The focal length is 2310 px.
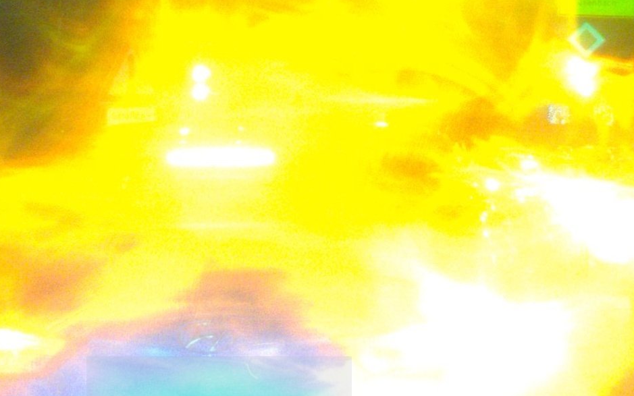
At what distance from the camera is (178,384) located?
5.67 m

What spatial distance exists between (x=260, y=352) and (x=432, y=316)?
1.40ft

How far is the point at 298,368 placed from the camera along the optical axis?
5.68 metres

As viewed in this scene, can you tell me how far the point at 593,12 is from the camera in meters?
49.5

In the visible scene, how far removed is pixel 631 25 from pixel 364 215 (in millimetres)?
44489

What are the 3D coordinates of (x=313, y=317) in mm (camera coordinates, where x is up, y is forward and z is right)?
(-291, 5681, -8)

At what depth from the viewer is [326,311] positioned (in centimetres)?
563

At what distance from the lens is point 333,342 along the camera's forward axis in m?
5.64

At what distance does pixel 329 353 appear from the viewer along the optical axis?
18.6 ft

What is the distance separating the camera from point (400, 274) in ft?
18.6

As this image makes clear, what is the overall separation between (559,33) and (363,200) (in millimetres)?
44318

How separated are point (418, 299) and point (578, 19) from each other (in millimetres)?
44535

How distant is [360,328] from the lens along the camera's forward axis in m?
5.67

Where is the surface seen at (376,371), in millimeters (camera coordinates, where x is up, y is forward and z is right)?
(-420, 5643, 144)

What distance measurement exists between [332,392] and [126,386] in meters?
0.50

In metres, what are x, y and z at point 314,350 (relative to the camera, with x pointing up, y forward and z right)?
(-0.37, 5.67, -0.01)

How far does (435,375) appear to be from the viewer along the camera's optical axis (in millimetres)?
5656
